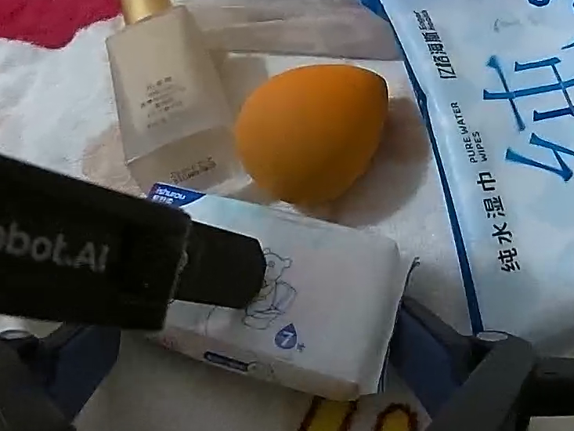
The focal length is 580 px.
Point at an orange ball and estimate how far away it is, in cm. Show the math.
Pixel: (311, 128)
Edges: (242, 107), (375, 152)
Span in pixels = √((375 - 242)² + (152 - 107)²) = 140 px
Physical span ≈ 4.1 cm
Depth = focal length · physical span / span in pixels = 580 · 4.1 / 140 = 17.0 cm
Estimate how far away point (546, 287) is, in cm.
12.9
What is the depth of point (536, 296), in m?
0.129
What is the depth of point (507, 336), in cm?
9.8
